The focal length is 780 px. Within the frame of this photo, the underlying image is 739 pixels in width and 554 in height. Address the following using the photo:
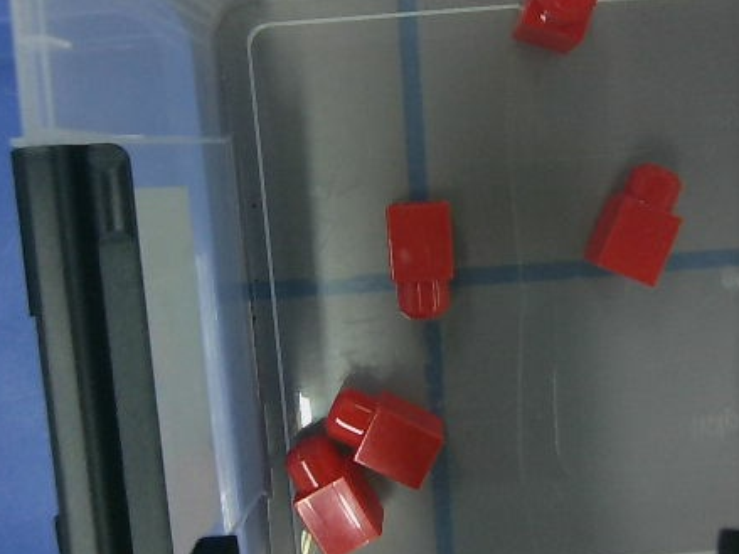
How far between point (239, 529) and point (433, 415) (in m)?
0.116

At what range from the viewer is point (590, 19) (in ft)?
1.297

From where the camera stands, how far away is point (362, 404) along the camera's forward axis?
0.405 m

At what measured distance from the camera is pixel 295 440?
16.97 inches

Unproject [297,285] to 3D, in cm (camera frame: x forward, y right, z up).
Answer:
(42.1, -3.9, -0.4)

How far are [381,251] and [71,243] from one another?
0.642 ft

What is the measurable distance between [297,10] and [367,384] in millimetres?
201

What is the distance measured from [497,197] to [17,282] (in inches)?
10.23

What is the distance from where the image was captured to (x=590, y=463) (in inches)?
16.80

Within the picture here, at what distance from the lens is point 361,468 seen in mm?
429

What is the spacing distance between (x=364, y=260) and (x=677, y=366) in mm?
180

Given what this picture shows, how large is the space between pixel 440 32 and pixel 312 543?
28.5 cm

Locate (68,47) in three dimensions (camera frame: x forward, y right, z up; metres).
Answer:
(0.259, -0.098, 0.075)

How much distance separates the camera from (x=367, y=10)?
0.401m

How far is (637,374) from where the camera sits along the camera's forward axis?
41.9 centimetres

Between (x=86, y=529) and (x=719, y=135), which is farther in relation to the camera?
(x=719, y=135)

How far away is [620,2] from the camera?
393 mm

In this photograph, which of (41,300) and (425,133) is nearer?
(41,300)

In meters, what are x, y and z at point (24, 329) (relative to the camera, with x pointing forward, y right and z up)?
(0.431, -0.185, -0.028)

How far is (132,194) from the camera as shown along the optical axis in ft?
0.853

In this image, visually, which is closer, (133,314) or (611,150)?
(133,314)
